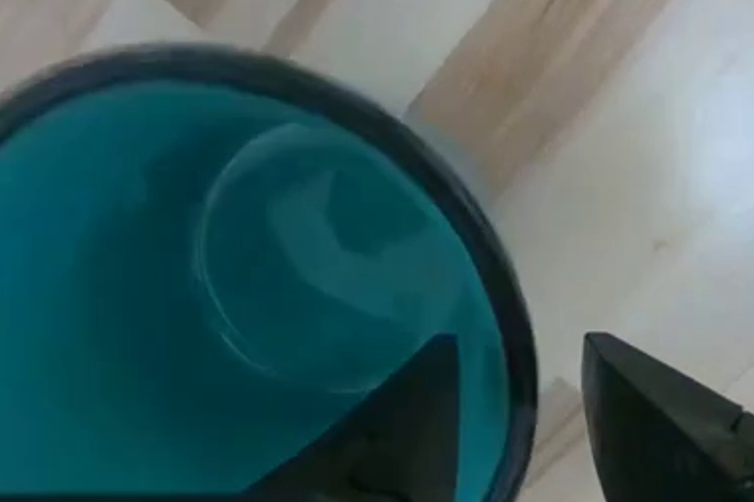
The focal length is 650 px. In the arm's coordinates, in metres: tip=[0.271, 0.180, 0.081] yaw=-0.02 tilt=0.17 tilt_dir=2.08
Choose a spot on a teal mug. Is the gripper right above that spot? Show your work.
Teal mug: pixel (199, 243)
Spot straight below the gripper: (521, 355)
Gap right in the image ≈ -0.094 m
Gap up in the image ≈ 0.001 m
Image right, in the arm's axes = (cos(yaw), sin(yaw)) = (cos(-0.02), sin(-0.02)) = (1.000, -0.020)
Image up, in the arm's axes = (-sin(yaw), cos(yaw)) = (0.020, 1.000)
Move = gap right × image right + gap up × image up = -0.094 × (1.000, -0.020) + 0.001 × (0.020, 1.000) = (-0.094, 0.003) m
Goal = tip + move = (0.271, 0.180) + (-0.094, 0.003) = (0.177, 0.183) m
Length of the move = √((-0.094)² + 0.003²) = 0.094 m
Lined up (within 0.02 m)? 0.094 ≥ 0.02, so no
